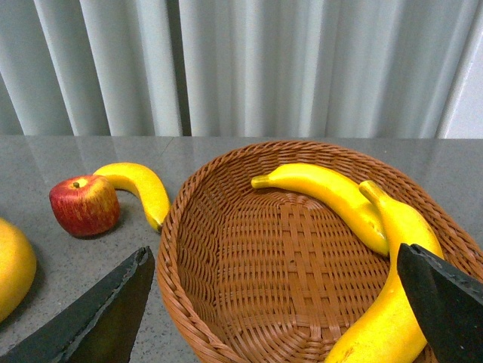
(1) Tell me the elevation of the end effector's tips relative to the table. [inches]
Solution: approximately 6.1 inches
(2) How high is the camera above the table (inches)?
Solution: approximately 8.9 inches
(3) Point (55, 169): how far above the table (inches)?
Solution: approximately 0.0 inches
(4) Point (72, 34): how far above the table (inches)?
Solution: approximately 7.6 inches
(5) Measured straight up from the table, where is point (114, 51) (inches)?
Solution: approximately 6.4 inches
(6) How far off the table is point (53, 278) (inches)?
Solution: approximately 0.0 inches
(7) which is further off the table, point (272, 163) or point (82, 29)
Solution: point (82, 29)
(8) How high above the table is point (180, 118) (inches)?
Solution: approximately 1.3 inches
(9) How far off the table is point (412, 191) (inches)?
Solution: approximately 2.5 inches
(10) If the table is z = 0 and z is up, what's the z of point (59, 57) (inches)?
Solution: approximately 6.2 inches
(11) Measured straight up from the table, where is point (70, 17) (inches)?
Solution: approximately 8.7 inches
